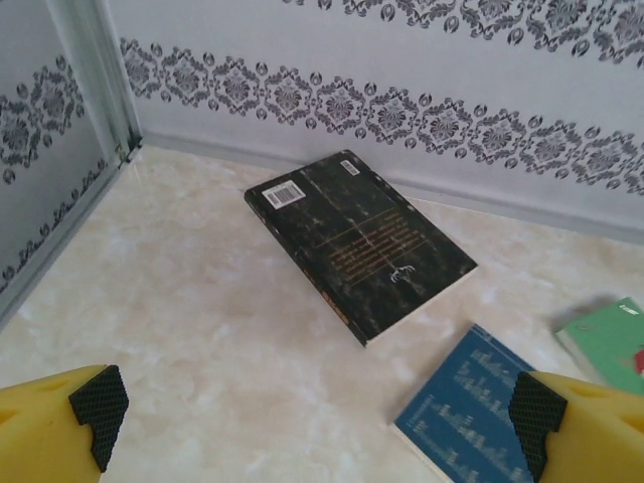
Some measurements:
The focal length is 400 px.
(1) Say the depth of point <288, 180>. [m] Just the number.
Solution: 0.443
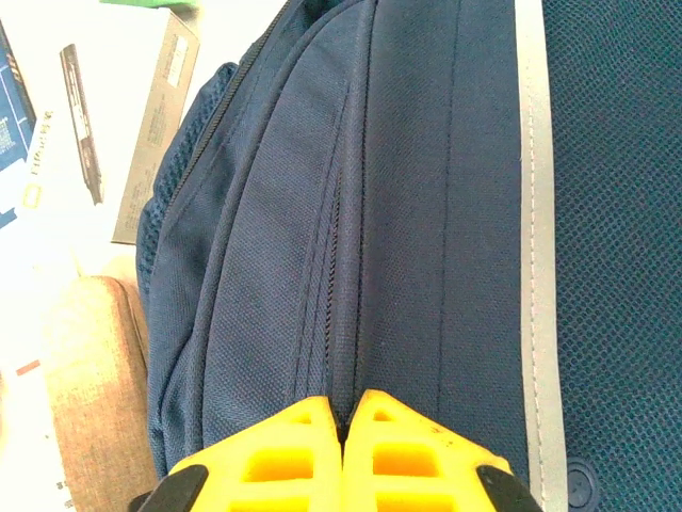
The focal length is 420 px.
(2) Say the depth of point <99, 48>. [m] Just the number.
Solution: 0.266
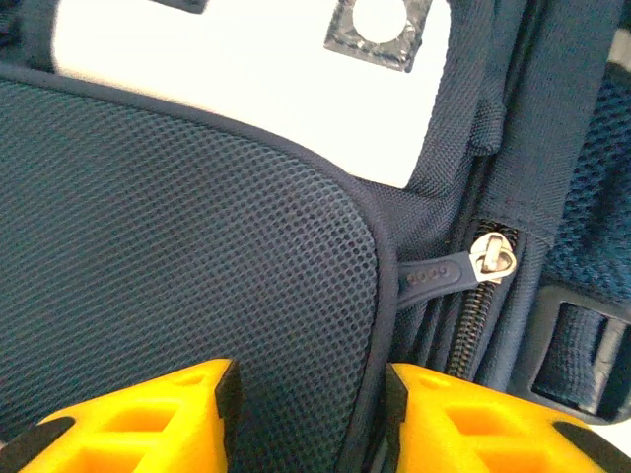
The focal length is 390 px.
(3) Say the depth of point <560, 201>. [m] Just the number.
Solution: 0.105
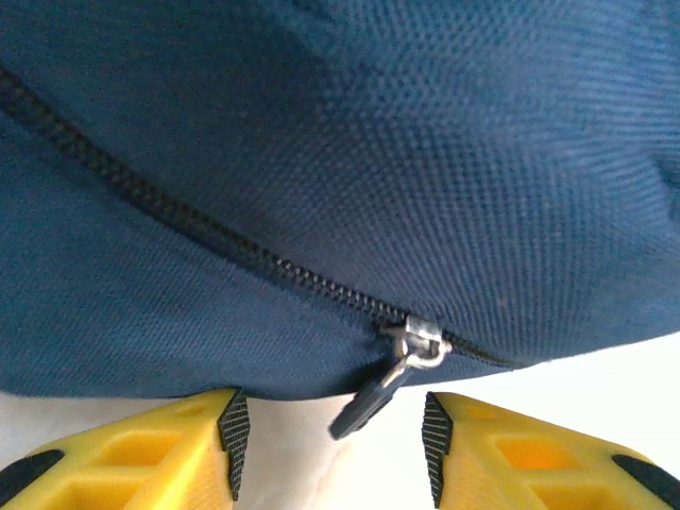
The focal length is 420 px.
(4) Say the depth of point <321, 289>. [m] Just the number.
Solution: 0.069
